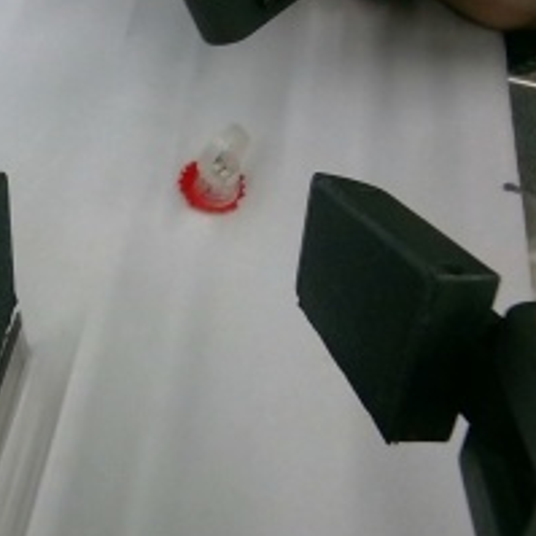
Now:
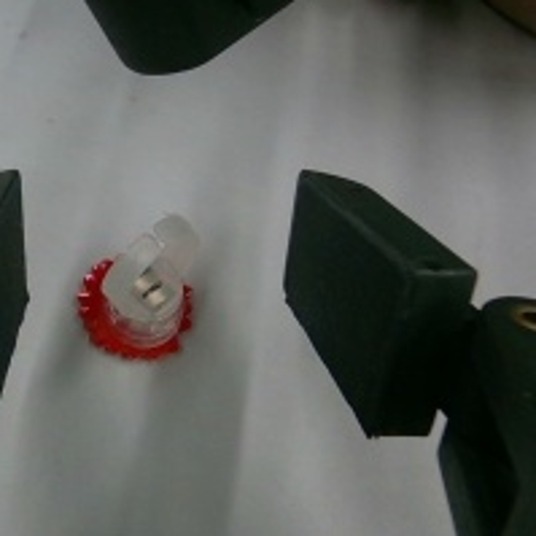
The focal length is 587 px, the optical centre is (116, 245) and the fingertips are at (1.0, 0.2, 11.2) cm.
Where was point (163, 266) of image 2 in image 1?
[228, 157]
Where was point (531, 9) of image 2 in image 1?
[467, 2]
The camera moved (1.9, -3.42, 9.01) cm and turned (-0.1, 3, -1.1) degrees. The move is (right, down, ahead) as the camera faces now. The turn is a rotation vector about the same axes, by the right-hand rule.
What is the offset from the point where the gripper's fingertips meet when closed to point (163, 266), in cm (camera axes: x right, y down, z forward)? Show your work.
In image 1: (228, 157)
Lens distortion: small
With the camera's turn undone = (228, 157) rotated by (0.1, -3, 1.1) degrees = (198, 159)
Parallax in y = 159 - 266 = -107 px
Pixels from centre = 159 - 245 = -86 px
Depth = (focal length * move down - pixels from centre * move ahead) / parallax = (587 * (-3.42) - (-86) * 9.01) / (-107) = (-2007.54 - (-774.86)) / (-107) = -1232.68 / (-107) = 11.5 cm
Right of the camera = (x - centre x) * depth / focal length = (163 - 116) * 11.5 / 587 = 0.9 cm
Down from the camera = (y - centre y) * depth / focal length = (266 - 245) * 11.5 / 587 = 0.4 cm
Offset = (right, down, depth) - fingertips = (0.9, 0.4, 11.5) - (1.0, 0.2, 11.2) = (-0.1, 0.2, 0.3) cm
Is that point where the fingertips would close? yes
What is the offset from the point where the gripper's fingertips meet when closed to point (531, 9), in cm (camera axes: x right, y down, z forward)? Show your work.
In image 1: (467, 2)
Lens distortion: small
With the camera's turn undone = (467, 2) rotated by (0.1, -3, 1.1) degrees = (431, 14)
Parallax in x = 431 - 531 = -100 px
Pixels from centre = 431 - 116 = 315 px
Depth = (focal length * move right - pixels from centre * move ahead) / parallax = (587 * 1.9 - 315 * 9.01) / (-100) = (1115.3 - 2838.15) / (-100) = -1722.85 / (-100) = 17.2 cm
Right of the camera ~ 12.3 cm
Down from the camera ~ -7.0 cm
Offset = (right, down, depth) - fingertips = (12.3, -7.0, 17.2) - (1.0, 0.2, 11.2) = (11.3, -7.2, 6.0) cm
Is that point where the fingertips would close? no
